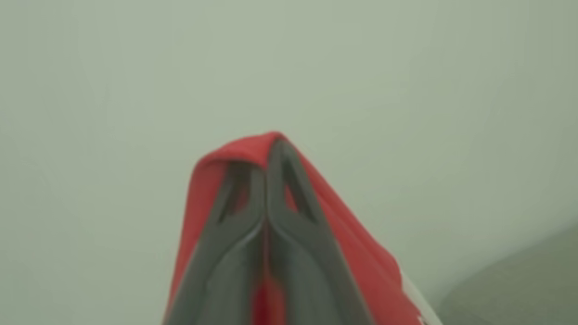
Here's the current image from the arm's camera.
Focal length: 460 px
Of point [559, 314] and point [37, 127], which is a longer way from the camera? point [559, 314]
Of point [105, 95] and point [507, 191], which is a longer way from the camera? point [507, 191]
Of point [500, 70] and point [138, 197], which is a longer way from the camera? point [500, 70]
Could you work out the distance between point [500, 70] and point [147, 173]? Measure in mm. 552
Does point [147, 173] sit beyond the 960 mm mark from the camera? no
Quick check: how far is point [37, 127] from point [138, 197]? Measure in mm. 128
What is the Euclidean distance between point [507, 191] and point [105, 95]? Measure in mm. 639
